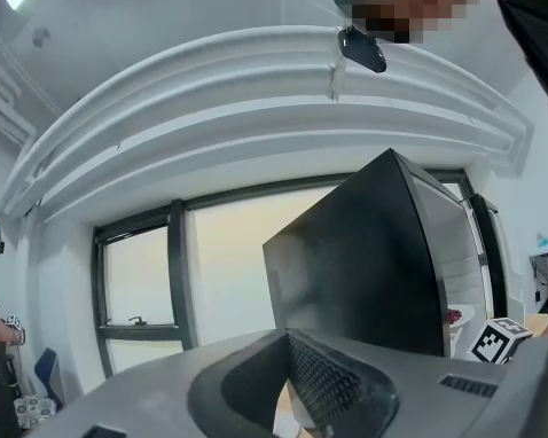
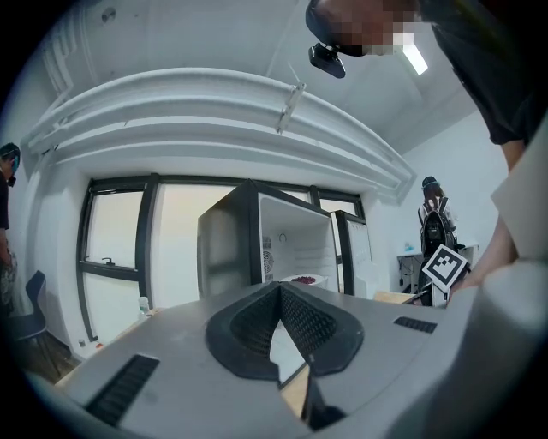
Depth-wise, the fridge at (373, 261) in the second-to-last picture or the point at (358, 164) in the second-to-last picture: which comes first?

the fridge at (373, 261) in the second-to-last picture

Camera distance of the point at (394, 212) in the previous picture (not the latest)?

about 13.2 cm

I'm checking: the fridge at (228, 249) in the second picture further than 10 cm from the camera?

yes

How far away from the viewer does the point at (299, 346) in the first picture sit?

about 8.2 cm

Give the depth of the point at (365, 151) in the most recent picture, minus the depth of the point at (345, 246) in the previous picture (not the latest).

98.2 cm

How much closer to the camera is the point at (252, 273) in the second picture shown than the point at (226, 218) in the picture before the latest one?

98.9 cm

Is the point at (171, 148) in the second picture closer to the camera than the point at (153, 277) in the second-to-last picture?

yes

